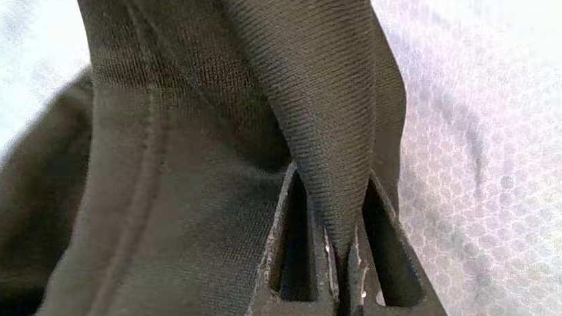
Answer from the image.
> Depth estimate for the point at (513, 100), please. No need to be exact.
approximately 24 cm
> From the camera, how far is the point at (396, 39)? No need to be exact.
approximately 26 cm
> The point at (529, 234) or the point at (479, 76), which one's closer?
the point at (529, 234)
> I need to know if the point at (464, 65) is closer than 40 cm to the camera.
yes
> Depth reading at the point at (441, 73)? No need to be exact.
approximately 25 cm
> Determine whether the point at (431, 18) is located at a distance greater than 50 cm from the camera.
no
